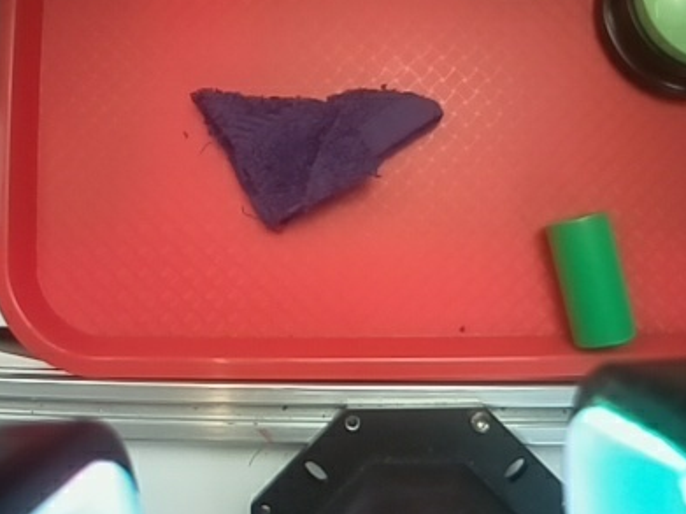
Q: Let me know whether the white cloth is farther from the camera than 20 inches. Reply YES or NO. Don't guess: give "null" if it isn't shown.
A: null
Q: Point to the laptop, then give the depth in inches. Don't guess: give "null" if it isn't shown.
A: null
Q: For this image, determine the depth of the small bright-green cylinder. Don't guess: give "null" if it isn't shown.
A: From where the picture was taken, the small bright-green cylinder is about 10.4 inches away.
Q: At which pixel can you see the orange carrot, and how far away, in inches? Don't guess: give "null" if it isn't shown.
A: null
